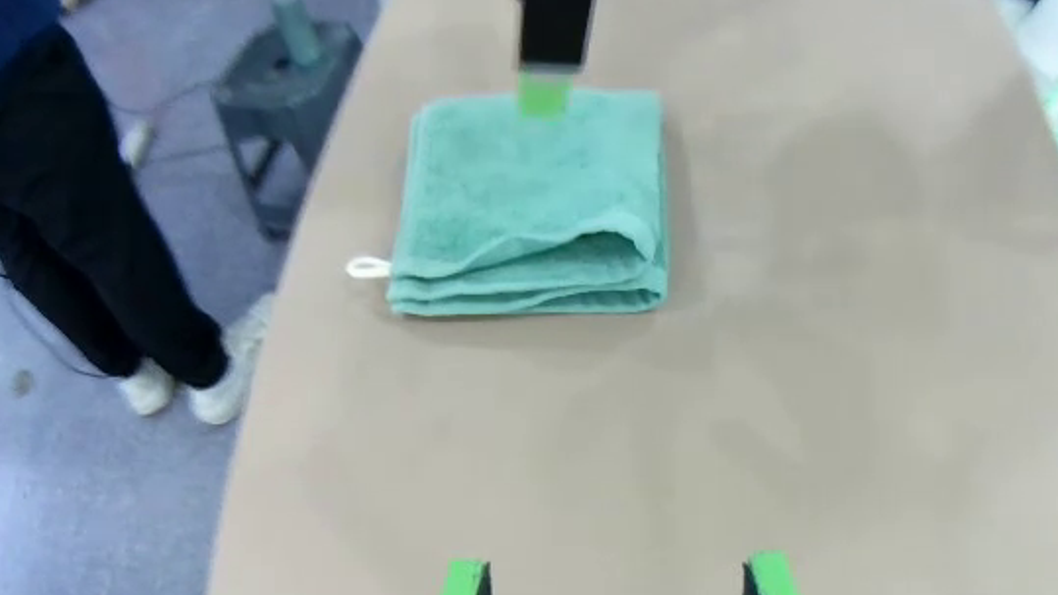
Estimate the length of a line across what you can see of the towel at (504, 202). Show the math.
Real size ≈ 16.9 cm
Endpoints: (404, 204), (665, 201)
Size in the image = √((665 - 404)² + (204 - 201)²) = 261 px
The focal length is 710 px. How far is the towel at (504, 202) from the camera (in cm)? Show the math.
Depth = focal length · real size / size in the image = 710 · 16.9 / 261 = 46.0 cm
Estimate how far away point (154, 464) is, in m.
1.304
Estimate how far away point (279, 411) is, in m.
0.402
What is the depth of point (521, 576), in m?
0.365
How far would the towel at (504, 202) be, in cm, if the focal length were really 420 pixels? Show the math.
Depth = focal length · real size / size in the image = 420 · 16.9 / 261 = 27.2 cm
